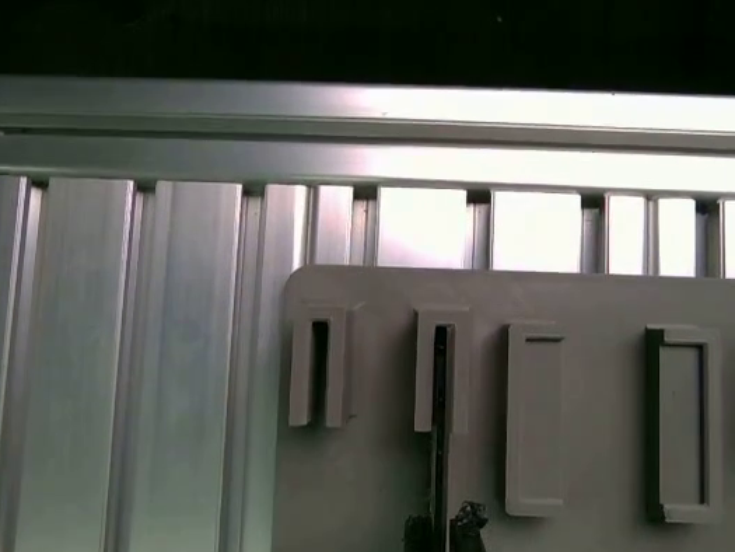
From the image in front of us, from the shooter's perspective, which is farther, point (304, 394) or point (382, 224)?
point (382, 224)

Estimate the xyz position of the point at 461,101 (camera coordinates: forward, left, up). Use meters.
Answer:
(0.191, -0.032, 0.060)

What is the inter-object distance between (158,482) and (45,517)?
0.041 m

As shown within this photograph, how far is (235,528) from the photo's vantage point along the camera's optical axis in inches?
7.32

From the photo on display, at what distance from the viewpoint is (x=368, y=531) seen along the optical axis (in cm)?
17.8

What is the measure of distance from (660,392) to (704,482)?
0.029m

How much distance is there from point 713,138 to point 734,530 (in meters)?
0.131

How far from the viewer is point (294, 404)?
15.8 cm

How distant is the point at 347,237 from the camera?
0.629 feet

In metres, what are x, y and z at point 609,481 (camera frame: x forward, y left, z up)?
(0.175, -0.078, -0.066)

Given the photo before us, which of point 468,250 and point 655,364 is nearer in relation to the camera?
point 655,364

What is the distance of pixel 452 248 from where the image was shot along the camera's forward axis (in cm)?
18.9

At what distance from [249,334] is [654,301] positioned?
13.5 cm

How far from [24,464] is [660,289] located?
0.730ft

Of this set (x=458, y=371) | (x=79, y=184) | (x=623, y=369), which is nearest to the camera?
(x=458, y=371)

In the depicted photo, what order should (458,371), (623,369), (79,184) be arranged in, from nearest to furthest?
(458,371) < (623,369) < (79,184)

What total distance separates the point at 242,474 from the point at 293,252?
7.7 centimetres

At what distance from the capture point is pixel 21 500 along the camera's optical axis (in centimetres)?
19.0

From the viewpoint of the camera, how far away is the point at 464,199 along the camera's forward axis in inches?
7.50

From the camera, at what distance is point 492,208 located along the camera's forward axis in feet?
0.626

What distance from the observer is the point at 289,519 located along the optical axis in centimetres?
18.0

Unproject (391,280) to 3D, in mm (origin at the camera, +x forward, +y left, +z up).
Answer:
(184, -8, -2)
